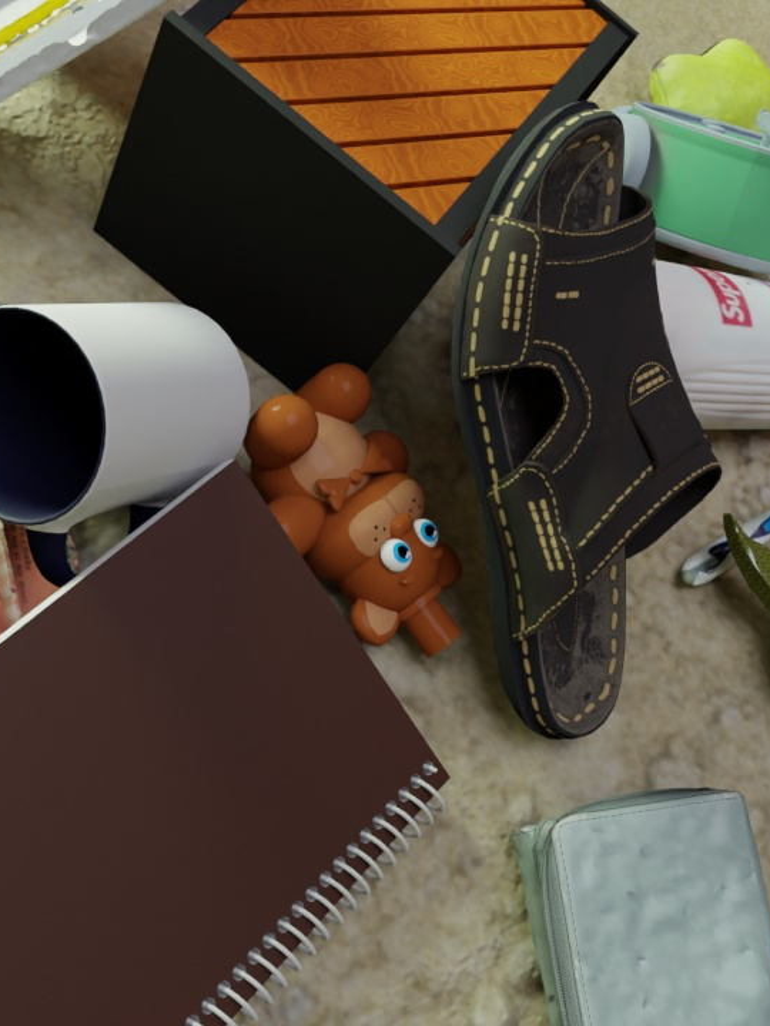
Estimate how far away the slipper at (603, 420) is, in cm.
53.3
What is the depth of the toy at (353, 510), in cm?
56.1
